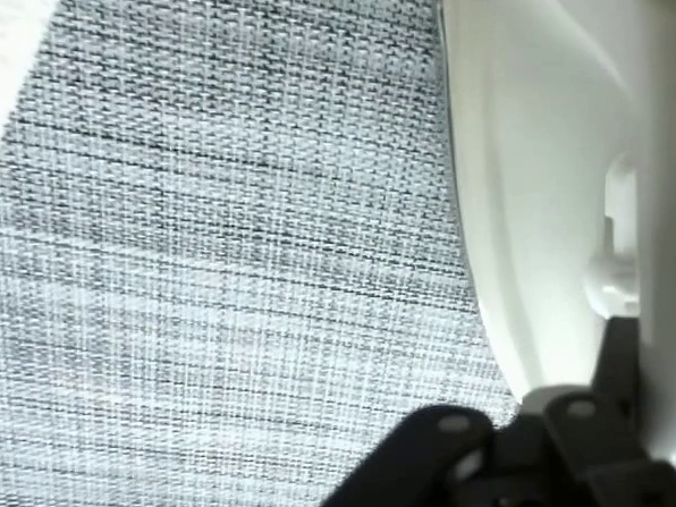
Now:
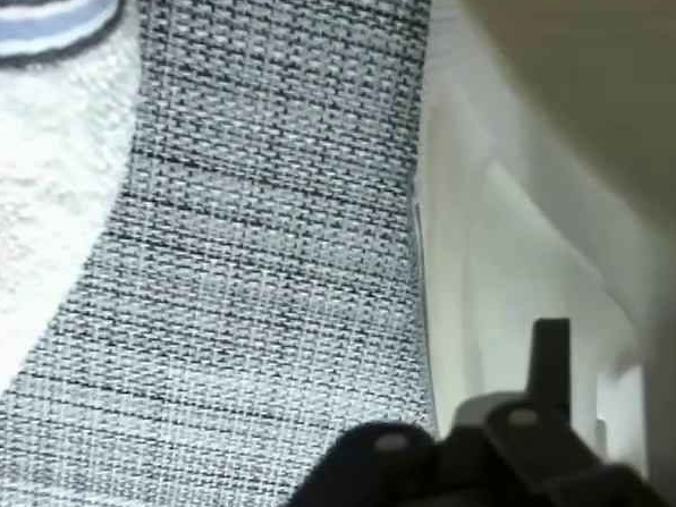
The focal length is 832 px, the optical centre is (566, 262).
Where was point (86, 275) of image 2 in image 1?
[69, 17]
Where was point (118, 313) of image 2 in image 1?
[106, 58]
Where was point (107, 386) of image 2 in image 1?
[106, 134]
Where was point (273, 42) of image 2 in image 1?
out of view
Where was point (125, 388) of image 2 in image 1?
[123, 136]
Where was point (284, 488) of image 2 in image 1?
[286, 237]
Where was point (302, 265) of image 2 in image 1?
[277, 3]
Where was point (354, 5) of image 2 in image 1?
out of view
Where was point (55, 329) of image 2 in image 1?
[48, 75]
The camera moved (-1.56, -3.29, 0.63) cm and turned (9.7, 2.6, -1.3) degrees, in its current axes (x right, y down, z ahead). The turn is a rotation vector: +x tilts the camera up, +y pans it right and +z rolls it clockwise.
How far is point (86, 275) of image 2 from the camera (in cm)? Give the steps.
Same point in image 1: (69, 17)
Lens distortion: small
Corrected for the turn = (69, 17) rotated by (-9.7, -2.6, 1.3) degrees = (40, 148)
Shift in y = 148 - 275 = -127 px
Pixels from centre = 148 - 262 = -114 px
Depth = (focal length * move down - pixels from centre * move ahead) / shift = (832 * (-3.29) - (-114) * 0.63) / (-127) = (-2737.28 - (-71.82)) / (-127) = -2665.46 / (-127) = 21.0 cm
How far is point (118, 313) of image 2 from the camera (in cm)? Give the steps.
Same point in image 1: (106, 58)
Lens distortion: small
Corrected for the turn = (106, 58) rotated by (-9.7, -2.6, 1.3) degrees = (72, 189)
Shift in y = 189 - 313 = -124 px
Pixels from centre = 189 - 262 = -73 px
Depth = (focal length * move down - pixels from centre * move ahead) / shift = (832 * (-3.29) - (-73) * 0.63) / (-124) = (-2737.28 - (-45.99)) / (-124) = -2691.29 / (-124) = 21.7 cm
